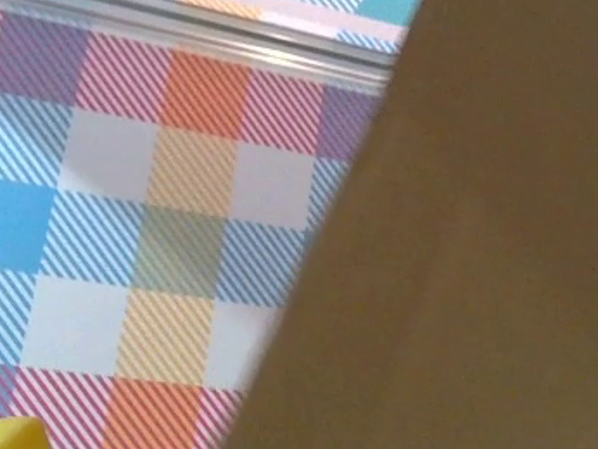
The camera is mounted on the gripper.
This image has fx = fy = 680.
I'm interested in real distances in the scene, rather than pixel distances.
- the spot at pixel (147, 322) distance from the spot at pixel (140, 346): 24 millimeters
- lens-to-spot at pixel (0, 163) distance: 675 millimeters
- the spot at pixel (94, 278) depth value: 682 millimeters
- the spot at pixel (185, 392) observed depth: 688 millimeters
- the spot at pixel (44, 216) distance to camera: 678 millimeters
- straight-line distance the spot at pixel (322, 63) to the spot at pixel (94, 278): 341 millimeters
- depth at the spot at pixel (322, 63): 767 millimeters
